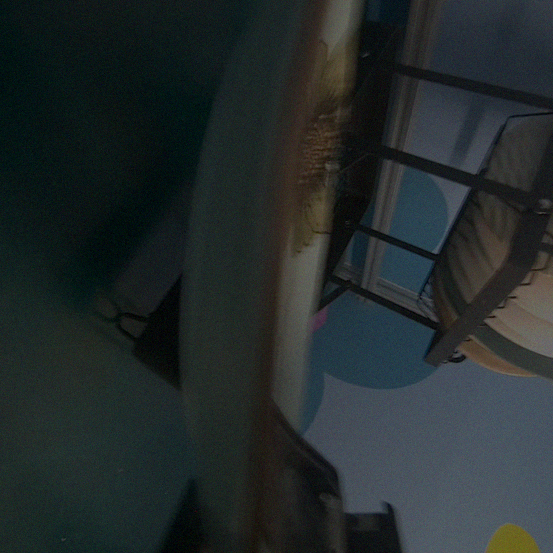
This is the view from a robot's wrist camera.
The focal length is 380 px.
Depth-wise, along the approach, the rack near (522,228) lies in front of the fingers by 19.6 centimeters.
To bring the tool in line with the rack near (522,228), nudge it right.
